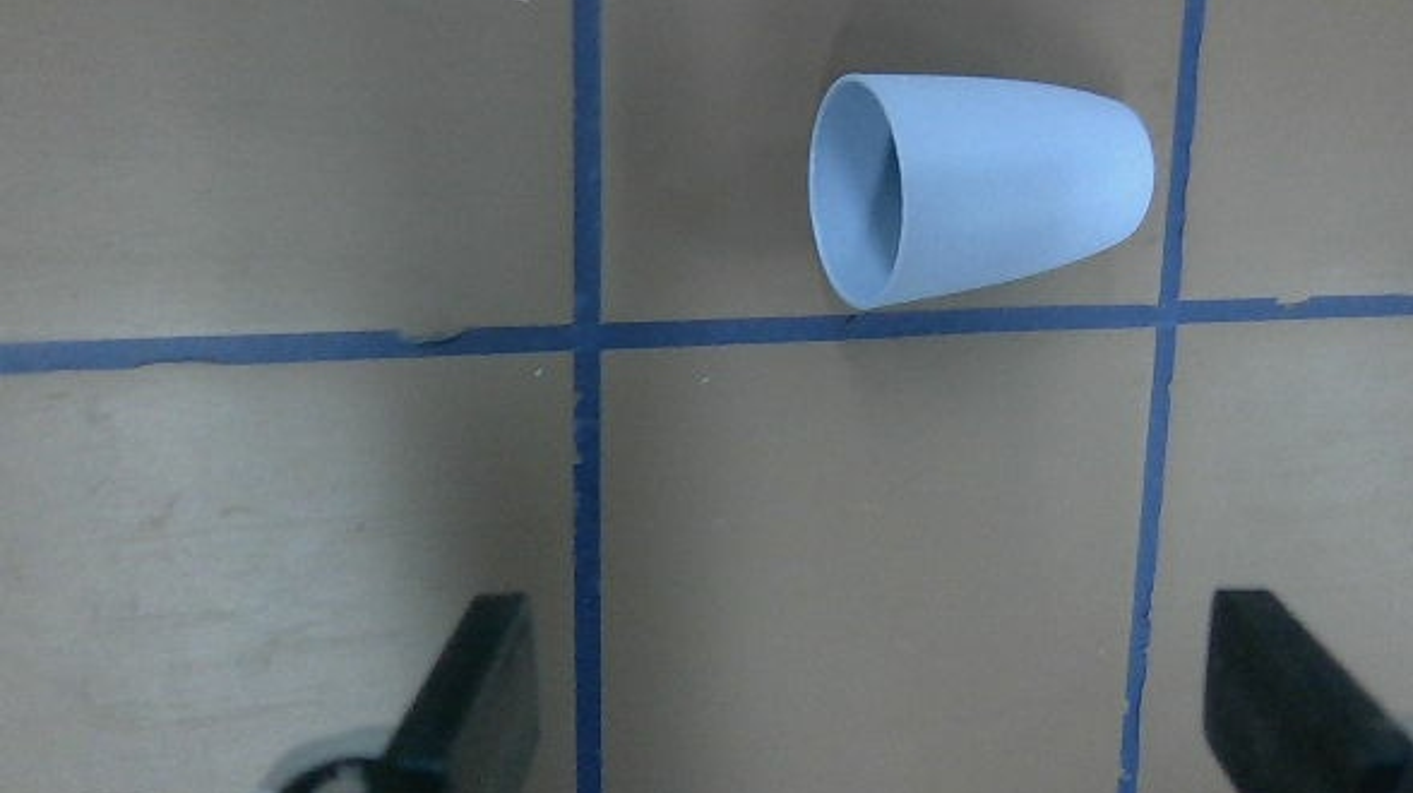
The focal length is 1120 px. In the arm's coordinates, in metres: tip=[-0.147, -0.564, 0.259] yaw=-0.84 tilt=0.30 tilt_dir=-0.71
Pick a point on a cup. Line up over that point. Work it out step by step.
Cup: at (952, 183)
Going straight down, the gripper lands at: (623, 336)
Error right in the image ≈ 0.096 m
Error up in the image ≈ 0.053 m
Image right, in the arm's axes = (cos(yaw), sin(yaw)) = (cos(-0.84), sin(-0.84)) = (0.667, -0.745)
Image up, in the arm's axes = (-sin(yaw), cos(yaw)) = (0.745, 0.667)
Move = error right · image right + error up · image up = 0.096 · (0.667, -0.745) + 0.053 · (0.745, 0.667) = (0.104, -0.036) m
Goal = tip + move = (-0.147, -0.564) + (0.104, -0.036) = (-0.043, -0.600) m
Length of the move = √(0.104² + (-0.036)²) = 0.110 m
Lined up already (within 0.02 m)? 0.110 ≥ 0.02, so no
